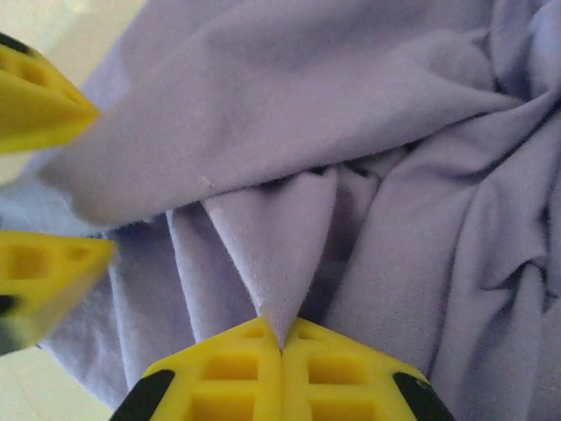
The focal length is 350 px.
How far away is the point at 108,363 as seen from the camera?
0.157 meters

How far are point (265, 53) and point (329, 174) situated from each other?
5.3cm

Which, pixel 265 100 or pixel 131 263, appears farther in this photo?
pixel 131 263

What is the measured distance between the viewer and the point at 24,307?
91 millimetres

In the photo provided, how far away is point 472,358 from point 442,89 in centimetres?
8.4

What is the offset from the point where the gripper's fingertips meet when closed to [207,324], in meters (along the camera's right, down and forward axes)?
(-0.025, 0.004, 0.020)

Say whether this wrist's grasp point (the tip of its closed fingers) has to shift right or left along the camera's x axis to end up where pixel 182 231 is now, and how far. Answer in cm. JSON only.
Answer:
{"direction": "left", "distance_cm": 3.7}

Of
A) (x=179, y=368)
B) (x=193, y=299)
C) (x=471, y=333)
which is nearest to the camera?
(x=179, y=368)

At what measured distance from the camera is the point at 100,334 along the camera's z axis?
160 mm

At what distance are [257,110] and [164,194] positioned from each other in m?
0.045

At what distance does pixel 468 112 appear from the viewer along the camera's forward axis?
115 mm

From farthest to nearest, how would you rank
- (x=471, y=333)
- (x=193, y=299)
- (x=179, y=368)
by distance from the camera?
(x=193, y=299) → (x=471, y=333) → (x=179, y=368)

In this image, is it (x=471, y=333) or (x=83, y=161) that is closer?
(x=471, y=333)

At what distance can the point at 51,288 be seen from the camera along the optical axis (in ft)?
0.324

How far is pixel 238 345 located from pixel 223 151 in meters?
0.069

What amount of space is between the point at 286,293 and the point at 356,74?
0.088m

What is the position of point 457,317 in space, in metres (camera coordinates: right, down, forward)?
(0.051, 0.031, 0.098)

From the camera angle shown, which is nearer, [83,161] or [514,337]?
[514,337]

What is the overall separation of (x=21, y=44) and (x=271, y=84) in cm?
10.5

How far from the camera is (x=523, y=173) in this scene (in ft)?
0.349

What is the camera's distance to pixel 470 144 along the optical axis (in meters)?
0.117

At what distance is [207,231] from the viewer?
128 millimetres

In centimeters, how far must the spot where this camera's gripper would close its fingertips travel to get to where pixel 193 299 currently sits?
4.0

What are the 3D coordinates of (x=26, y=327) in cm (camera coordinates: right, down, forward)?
(-7.1, 3.3, 9.7)

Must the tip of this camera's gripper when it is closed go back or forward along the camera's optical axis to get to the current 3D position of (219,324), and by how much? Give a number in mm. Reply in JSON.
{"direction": "forward", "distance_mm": 20}

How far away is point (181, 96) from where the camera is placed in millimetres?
128

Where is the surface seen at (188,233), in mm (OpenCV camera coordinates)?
(-33, 9, 127)
